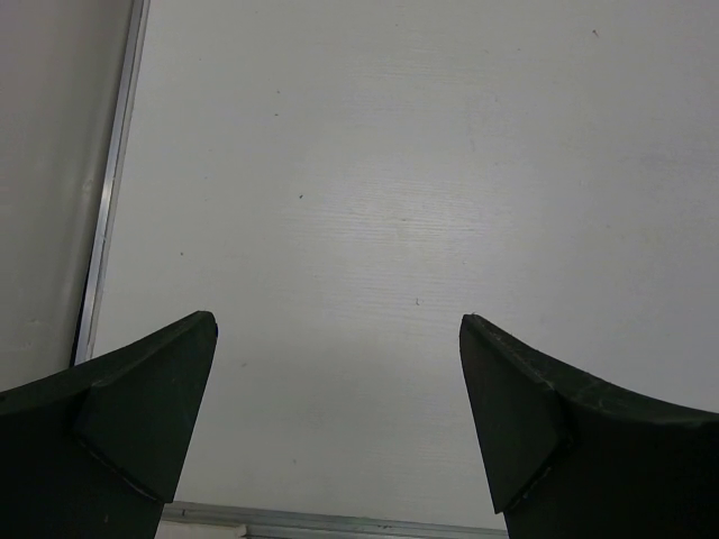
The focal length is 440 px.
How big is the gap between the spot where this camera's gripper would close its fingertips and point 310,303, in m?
0.300

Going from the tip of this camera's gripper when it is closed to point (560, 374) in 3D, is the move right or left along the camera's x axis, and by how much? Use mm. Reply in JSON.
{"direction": "right", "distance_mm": 49}

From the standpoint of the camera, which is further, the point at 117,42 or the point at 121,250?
the point at 117,42

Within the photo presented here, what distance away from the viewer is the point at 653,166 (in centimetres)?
46.3

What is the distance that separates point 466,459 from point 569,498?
1.252 feet

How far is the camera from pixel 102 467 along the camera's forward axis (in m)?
0.086

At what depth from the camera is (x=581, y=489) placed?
0.071 meters

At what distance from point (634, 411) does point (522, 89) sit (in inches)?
19.28

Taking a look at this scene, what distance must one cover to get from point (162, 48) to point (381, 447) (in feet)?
1.606

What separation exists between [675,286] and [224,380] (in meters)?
0.467

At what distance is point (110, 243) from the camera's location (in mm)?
460

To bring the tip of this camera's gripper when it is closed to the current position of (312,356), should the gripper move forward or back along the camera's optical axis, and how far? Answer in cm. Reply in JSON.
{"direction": "forward", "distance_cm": 29.0}

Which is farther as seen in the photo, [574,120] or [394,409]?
[574,120]

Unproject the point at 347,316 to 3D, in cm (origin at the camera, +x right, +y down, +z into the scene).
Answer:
(-0.3, 4.2, 44.4)

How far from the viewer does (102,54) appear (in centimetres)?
49.6

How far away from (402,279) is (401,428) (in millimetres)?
147

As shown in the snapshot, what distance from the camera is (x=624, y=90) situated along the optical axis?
1.565 feet

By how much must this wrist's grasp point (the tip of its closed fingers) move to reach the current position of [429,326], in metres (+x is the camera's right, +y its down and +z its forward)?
(0.084, 0.036, 0.293)

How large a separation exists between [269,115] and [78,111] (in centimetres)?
20.4

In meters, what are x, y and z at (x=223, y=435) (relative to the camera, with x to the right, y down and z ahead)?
(-0.125, 0.158, 0.429)

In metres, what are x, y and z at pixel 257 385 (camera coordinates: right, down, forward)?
(-0.092, 0.111, 0.436)

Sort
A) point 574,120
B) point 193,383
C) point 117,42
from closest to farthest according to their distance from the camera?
1. point 193,383
2. point 574,120
3. point 117,42

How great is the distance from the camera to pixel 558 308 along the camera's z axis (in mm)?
444

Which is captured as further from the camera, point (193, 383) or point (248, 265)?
point (248, 265)

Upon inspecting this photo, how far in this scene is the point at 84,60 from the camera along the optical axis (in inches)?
18.54

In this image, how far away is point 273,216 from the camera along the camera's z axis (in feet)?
1.511

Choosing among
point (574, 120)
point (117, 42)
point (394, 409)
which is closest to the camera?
point (394, 409)
